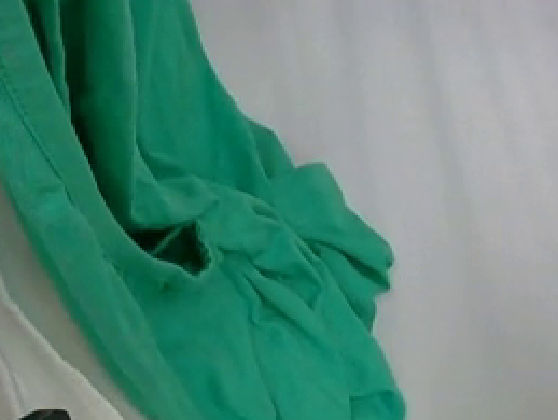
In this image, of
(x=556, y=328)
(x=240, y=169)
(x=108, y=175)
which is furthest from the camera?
(x=556, y=328)

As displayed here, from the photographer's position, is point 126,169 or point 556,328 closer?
point 126,169

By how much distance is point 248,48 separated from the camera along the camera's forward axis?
536 millimetres

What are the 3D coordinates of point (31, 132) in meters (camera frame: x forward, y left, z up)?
(0.194, 0.055, 0.017)

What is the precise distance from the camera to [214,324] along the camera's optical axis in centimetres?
35.9

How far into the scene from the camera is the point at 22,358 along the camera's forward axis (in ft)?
0.804

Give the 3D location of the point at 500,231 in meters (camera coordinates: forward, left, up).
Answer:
(0.494, -0.131, -0.013)

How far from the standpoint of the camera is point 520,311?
467 mm

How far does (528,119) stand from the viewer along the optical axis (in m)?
0.545

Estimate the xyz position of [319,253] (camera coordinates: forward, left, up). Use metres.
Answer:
(0.434, -0.021, -0.023)

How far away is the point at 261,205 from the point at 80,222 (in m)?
0.182

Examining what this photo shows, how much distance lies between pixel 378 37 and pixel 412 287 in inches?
7.11

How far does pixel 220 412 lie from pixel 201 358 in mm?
24

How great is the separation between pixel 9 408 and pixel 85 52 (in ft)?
0.343

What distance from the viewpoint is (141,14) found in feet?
1.208

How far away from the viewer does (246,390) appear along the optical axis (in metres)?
0.349

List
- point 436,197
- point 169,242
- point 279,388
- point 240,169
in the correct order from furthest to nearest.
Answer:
1. point 436,197
2. point 240,169
3. point 279,388
4. point 169,242

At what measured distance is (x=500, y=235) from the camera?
49.3 cm

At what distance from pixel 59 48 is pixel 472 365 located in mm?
303

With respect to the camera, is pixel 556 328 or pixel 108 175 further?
pixel 556 328

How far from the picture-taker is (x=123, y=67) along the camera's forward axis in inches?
9.67

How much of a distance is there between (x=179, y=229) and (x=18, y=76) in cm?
15.6

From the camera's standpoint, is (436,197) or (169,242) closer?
(169,242)
